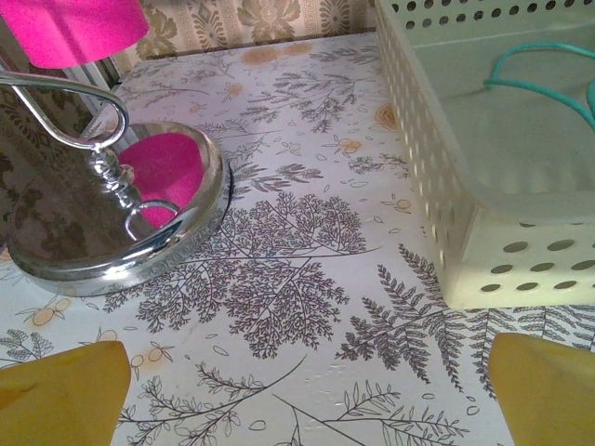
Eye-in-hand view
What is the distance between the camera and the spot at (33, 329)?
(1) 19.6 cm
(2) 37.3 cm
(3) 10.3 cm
1

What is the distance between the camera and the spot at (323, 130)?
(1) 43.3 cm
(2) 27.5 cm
2

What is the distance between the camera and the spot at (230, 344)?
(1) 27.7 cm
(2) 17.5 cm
2

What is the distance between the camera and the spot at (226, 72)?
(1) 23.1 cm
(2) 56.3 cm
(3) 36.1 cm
3

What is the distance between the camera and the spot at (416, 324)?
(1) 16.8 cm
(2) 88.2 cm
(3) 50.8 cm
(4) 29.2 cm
1

